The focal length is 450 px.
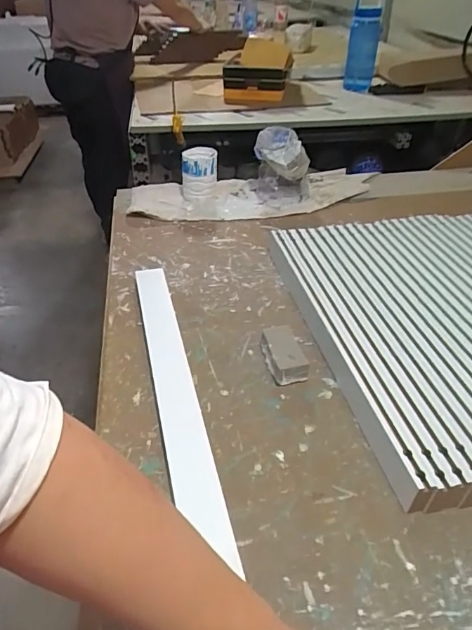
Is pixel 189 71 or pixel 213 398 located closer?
pixel 213 398

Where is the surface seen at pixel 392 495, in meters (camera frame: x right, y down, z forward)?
(0.137, 0.157, 0.402)

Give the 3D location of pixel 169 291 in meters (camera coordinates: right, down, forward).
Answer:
(-0.094, -0.034, 0.637)

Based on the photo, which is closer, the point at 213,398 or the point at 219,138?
the point at 213,398

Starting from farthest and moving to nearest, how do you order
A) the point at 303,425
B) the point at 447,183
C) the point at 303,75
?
the point at 303,75 → the point at 447,183 → the point at 303,425

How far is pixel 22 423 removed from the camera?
198 mm

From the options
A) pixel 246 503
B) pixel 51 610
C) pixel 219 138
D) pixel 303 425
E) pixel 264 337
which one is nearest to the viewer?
pixel 246 503

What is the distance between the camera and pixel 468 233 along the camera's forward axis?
0.712m

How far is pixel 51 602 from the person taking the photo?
1078 mm

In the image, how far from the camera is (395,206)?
2.893ft

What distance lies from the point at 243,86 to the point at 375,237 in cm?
109.3

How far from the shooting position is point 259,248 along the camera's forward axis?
0.720 meters

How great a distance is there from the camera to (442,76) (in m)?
1.502

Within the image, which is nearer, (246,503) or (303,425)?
(246,503)

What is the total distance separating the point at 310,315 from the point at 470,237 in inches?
12.35

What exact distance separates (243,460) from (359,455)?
0.361 ft

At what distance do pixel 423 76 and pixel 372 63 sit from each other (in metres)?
0.181

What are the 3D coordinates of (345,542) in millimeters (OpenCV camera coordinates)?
(87, 182, 369)

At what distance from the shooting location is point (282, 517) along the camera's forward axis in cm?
38.3

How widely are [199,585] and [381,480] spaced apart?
0.225 meters

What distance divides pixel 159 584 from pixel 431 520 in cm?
25.7

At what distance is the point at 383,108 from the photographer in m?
1.425

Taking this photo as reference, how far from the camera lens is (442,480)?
1.214 feet
